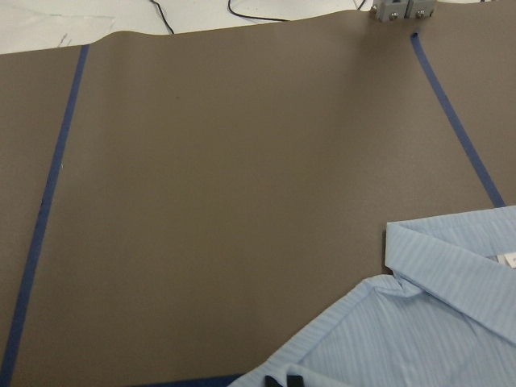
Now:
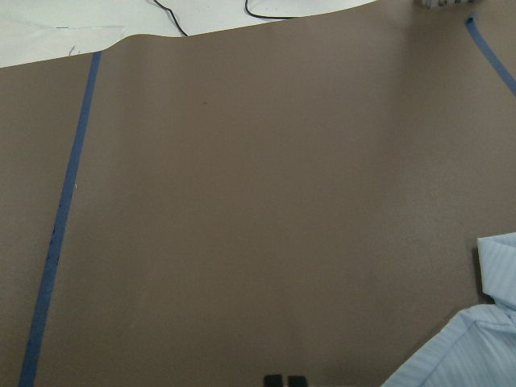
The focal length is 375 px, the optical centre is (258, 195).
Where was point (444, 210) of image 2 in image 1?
[367, 200]
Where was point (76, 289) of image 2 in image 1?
[60, 252]
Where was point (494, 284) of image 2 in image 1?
[393, 259]
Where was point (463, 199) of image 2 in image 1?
[384, 191]
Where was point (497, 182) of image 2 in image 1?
[414, 178]
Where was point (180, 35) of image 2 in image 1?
[165, 30]
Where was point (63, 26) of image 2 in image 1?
[56, 13]
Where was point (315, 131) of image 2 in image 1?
[270, 128]
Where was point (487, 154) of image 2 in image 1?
[410, 154]
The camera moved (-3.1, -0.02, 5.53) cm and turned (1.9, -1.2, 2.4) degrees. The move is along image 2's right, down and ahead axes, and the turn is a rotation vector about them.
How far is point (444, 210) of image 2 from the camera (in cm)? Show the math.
Match in image 1: (367, 200)
Lens distortion: small
Without the rotation = (367, 200) rotated by (-1.9, 1.2, -2.4) degrees = (376, 208)
Disparity in x = 376 - 444 = -68 px
Pixels from centre = 376 - 258 = 118 px
Depth = (focal length · move right - pixels from centre · move ahead) / disparity = (375 · (-3.1) - 118 · 5.53) / (-68) = (-1162.5 - 652.54) / (-68) = -1815.04 / (-68) = 26.7 cm
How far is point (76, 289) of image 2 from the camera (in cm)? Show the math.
Match in image 1: (60, 252)
Lens distortion: small
Without the rotation = (60, 252) rotated by (-1.9, 1.2, -2.4) degrees = (72, 272)
Disparity in y = 272 - 289 = -17 px
Pixels from centre = 272 - 195 = 77 px
Depth = (focal length · move down - pixels from centre · move ahead) / disparity = (375 · (-0.02) - 77 · 5.53) / (-17) = (-7.5 - 425.81) / (-17) = -433.31 / (-17) = 25.5 cm
